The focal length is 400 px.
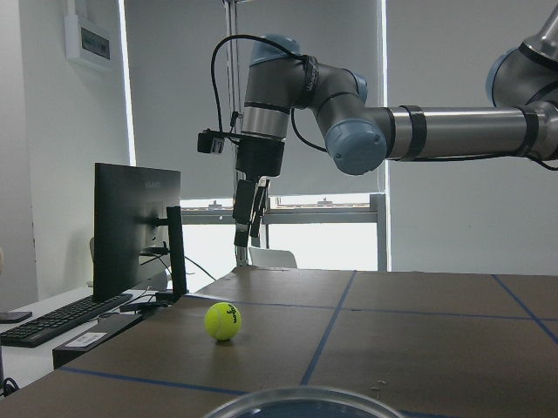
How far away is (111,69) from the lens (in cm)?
255.8

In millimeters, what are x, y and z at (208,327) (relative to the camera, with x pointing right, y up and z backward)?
(-130, -217, -747)

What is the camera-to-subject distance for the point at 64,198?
2.25m

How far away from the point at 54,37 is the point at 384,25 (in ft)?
6.04

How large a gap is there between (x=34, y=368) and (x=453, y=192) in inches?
83.35

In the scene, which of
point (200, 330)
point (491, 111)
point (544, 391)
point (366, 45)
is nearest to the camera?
point (544, 391)

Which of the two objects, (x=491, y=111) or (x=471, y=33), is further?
(x=471, y=33)

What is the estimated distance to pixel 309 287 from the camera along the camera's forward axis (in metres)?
1.10

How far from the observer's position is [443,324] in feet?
2.61

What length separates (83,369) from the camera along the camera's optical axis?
64.8 cm

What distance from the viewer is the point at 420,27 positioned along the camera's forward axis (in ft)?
7.47

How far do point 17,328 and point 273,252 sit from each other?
1211 mm

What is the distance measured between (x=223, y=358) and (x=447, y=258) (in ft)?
6.37

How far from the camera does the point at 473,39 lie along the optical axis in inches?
86.88

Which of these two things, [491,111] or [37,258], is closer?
[491,111]

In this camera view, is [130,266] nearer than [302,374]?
No

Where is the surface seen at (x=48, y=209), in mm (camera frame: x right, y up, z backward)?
(-1217, 7, -2132)

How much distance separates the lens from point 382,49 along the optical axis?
7.804 feet

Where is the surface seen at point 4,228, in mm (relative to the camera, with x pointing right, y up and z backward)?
(-1407, -92, -2068)

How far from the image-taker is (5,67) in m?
2.01

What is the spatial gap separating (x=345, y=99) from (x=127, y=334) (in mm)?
602

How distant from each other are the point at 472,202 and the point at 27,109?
239.9 cm

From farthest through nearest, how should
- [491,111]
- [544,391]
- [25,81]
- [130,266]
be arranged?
[25,81]
[130,266]
[491,111]
[544,391]
